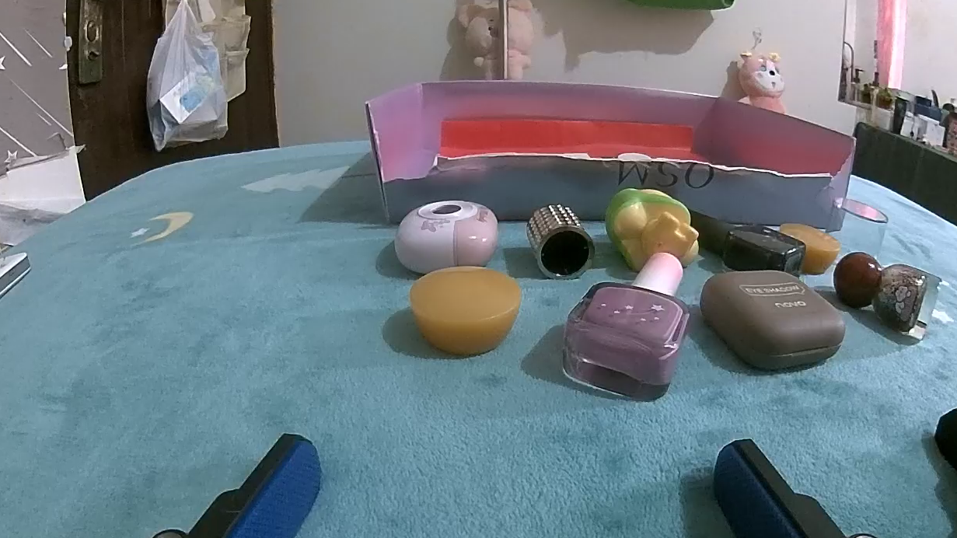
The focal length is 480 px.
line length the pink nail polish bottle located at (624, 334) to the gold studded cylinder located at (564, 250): 78 mm
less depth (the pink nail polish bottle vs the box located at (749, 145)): the pink nail polish bottle
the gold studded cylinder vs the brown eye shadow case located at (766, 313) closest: the brown eye shadow case
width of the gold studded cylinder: 24 mm
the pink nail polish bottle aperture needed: 34 mm
